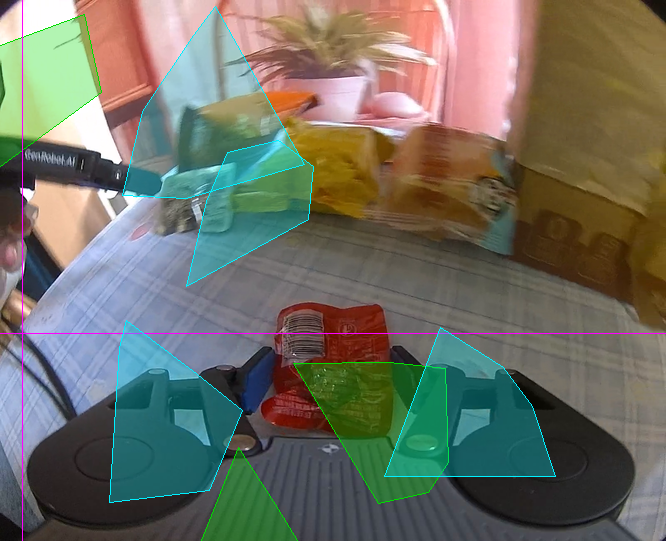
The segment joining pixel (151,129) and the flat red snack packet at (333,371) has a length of 65 centimeters.
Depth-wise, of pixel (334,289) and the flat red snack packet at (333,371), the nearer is the flat red snack packet at (333,371).
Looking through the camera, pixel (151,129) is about 53 centimeters away.
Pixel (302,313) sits 15 centimeters from the camera.
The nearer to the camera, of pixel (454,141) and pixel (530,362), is pixel (530,362).
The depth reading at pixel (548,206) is 17 centimeters.
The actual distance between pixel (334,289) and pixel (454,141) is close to 13 centimeters.
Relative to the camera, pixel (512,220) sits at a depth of 17 centimeters.
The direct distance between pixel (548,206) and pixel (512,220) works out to 4 centimeters.
